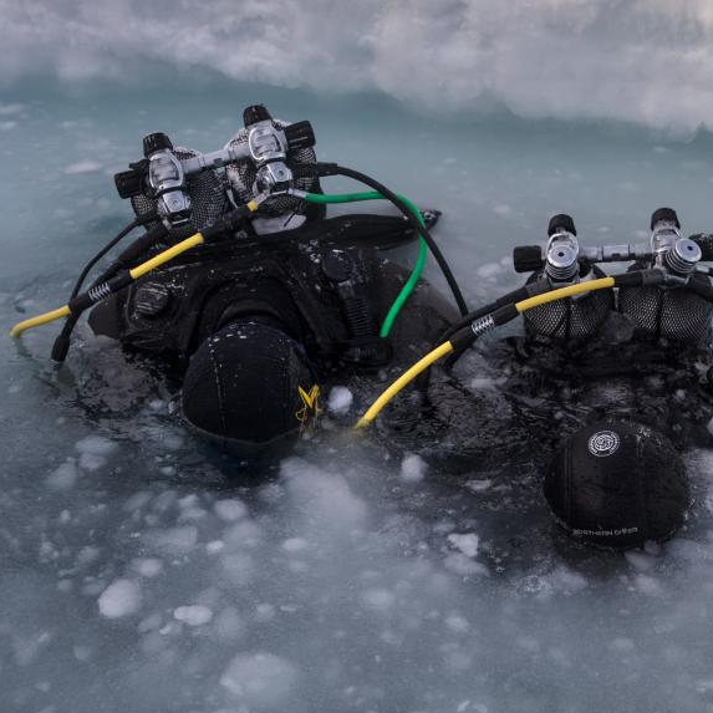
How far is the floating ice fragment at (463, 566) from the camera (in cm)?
259.4
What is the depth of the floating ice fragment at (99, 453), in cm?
304.1
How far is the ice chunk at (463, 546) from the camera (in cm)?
266.4
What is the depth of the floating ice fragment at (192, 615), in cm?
243.9
